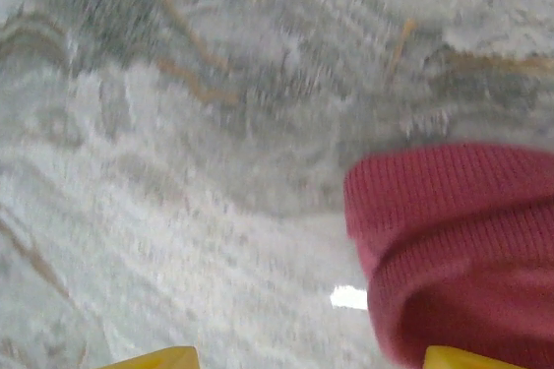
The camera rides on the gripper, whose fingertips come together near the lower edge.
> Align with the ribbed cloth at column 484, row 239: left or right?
right
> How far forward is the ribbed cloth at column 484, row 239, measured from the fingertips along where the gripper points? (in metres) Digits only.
0.014
